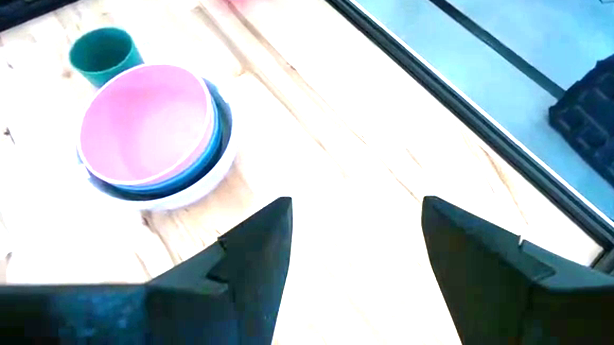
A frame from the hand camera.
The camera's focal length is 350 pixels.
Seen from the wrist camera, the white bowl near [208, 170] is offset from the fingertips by 0.15m left.
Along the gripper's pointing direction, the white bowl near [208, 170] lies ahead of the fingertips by 0.26m.
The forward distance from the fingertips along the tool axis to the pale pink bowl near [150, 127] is 0.33m.
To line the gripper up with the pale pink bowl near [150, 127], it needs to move 0.24m left.
